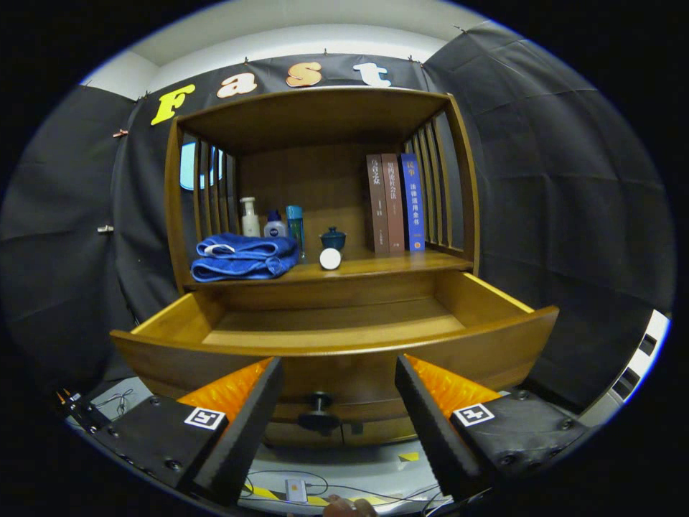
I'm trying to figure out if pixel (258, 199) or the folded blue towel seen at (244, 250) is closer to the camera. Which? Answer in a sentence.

Checking pixel (258, 199) against the folded blue towel seen at (244, 250), the one with less depth is the folded blue towel seen at (244, 250).

